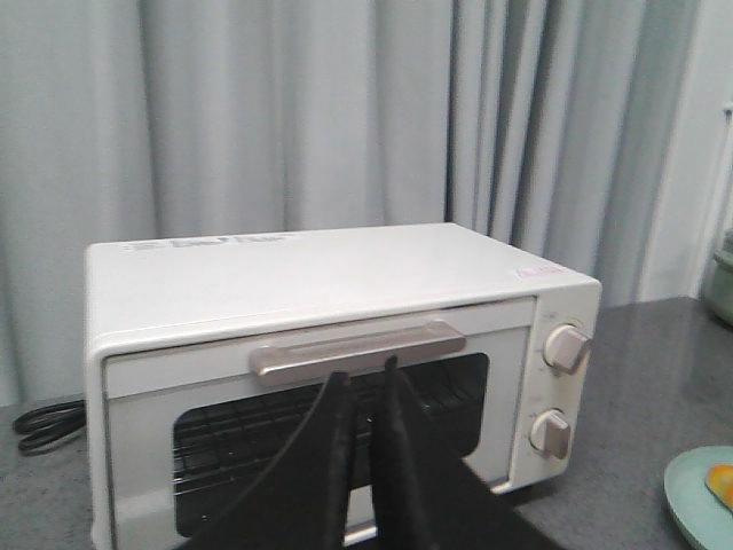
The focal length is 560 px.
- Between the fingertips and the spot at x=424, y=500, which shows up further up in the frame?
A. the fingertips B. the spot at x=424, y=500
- A.
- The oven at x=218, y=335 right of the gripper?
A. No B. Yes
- A.
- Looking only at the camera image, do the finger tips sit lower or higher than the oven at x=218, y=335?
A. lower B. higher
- A.
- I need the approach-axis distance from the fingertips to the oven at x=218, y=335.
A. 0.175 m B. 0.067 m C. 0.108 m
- A.
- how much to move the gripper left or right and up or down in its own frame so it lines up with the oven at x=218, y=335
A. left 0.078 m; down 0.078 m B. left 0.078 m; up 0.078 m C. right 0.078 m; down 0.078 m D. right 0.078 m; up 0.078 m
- A.
